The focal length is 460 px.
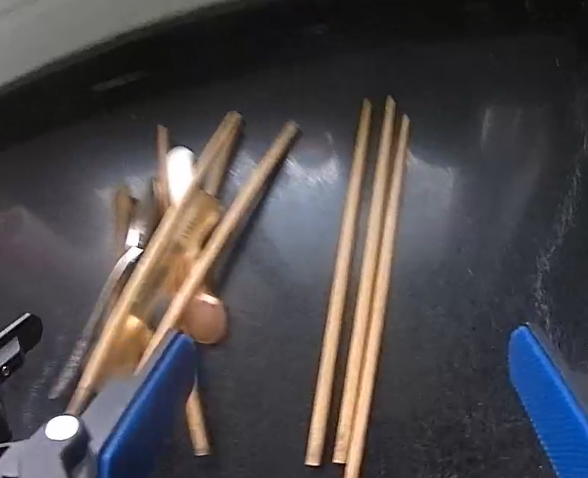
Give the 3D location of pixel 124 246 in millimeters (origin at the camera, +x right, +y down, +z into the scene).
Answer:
(-122, 7, 311)

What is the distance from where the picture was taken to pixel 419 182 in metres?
0.279

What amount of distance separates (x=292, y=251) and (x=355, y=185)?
0.058 metres

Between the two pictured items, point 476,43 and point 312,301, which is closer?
point 312,301

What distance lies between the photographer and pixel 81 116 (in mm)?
394

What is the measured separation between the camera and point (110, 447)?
0.074 metres

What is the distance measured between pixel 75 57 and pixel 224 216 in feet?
0.797

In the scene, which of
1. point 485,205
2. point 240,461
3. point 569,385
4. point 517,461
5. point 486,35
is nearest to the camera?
point 569,385

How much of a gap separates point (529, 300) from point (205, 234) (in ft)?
0.662

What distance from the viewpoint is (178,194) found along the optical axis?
29.9cm

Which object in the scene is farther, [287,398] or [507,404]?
[287,398]

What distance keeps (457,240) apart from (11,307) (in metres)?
0.341

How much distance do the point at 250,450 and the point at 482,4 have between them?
38.5 cm

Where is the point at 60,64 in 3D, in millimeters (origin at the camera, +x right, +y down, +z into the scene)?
(-236, -165, 383)

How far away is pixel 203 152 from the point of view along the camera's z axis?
1.090 feet

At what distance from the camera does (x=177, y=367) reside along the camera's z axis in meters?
0.110

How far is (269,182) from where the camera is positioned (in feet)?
1.007

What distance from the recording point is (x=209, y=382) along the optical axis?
25.8 centimetres

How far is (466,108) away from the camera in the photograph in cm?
29.6

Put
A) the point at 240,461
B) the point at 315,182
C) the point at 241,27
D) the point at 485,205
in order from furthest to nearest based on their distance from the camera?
the point at 241,27, the point at 315,182, the point at 485,205, the point at 240,461

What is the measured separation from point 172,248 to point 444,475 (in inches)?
8.11

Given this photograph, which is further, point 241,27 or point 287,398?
point 241,27

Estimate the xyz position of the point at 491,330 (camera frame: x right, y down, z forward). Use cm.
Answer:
(10.7, 5.2, 23.1)
